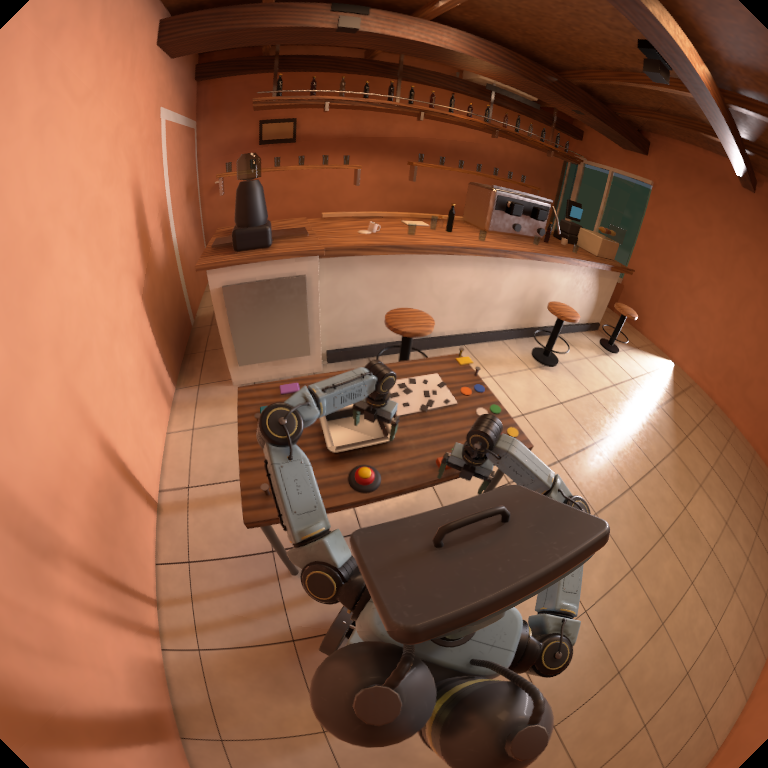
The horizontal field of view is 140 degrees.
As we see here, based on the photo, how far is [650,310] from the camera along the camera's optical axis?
416.9 centimetres

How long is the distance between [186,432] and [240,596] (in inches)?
54.01

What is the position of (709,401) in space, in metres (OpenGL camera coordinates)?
(5.237, -0.282, -3.116)

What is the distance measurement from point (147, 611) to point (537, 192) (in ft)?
22.046

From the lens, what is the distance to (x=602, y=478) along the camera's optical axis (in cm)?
211.3

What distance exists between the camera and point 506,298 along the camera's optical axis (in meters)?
3.205

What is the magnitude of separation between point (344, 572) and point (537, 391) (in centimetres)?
288.6

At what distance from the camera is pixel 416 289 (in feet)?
9.119

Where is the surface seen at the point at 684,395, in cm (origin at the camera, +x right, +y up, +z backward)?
(443.5, -17.0, -314.4)

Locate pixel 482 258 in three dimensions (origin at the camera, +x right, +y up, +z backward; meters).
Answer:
(0.948, 1.207, -2.768)

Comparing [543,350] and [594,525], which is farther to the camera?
[543,350]

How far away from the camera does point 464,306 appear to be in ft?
10.149

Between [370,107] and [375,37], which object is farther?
[370,107]

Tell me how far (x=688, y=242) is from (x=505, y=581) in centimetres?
619.4

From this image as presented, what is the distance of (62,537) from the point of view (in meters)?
0.662

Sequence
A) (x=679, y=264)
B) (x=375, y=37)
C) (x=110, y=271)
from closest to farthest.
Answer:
1. (x=110, y=271)
2. (x=375, y=37)
3. (x=679, y=264)

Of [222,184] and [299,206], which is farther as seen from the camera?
[299,206]

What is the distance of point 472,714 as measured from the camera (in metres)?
0.190

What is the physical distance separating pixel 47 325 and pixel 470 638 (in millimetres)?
1780

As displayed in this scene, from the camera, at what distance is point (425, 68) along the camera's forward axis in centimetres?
319.2

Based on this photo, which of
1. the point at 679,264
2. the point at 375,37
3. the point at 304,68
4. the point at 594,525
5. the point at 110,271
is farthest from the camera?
the point at 679,264

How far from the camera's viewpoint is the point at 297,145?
364.0 cm

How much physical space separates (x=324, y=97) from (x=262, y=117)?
141.0 centimetres
